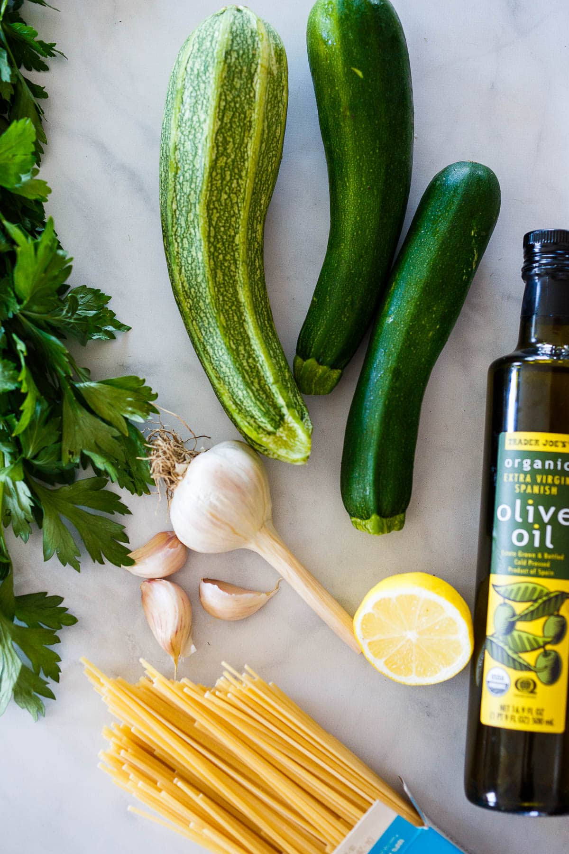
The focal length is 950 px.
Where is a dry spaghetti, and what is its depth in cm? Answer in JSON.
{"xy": [235, 764], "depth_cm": 43.7}
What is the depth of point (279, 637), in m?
0.47
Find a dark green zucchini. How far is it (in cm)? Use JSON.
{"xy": [413, 341], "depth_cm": 43.6}
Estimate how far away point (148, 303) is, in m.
0.48
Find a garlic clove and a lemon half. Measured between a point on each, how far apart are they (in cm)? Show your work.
Garlic clove: at (169, 617), depth: about 46.1 cm
Lemon half: at (415, 628), depth: about 43.2 cm
Gap across the image: about 11.5 cm
Depth gap = 46.1 - 43.2 = 2.9 cm
Straight-line distance = sqrt(gap across the image^2 + depth gap^2) = sqrt(11.5^2 + 2.9^2) = 11.9 cm
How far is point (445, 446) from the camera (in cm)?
47.0
